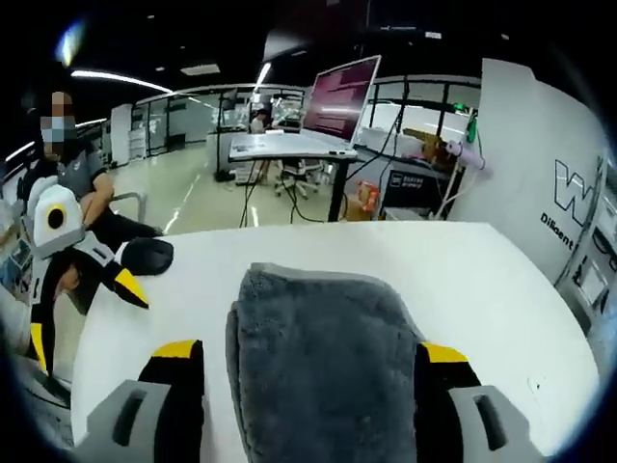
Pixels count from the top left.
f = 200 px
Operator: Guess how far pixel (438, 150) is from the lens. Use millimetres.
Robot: 1751 millimetres
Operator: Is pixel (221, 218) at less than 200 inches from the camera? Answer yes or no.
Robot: Yes
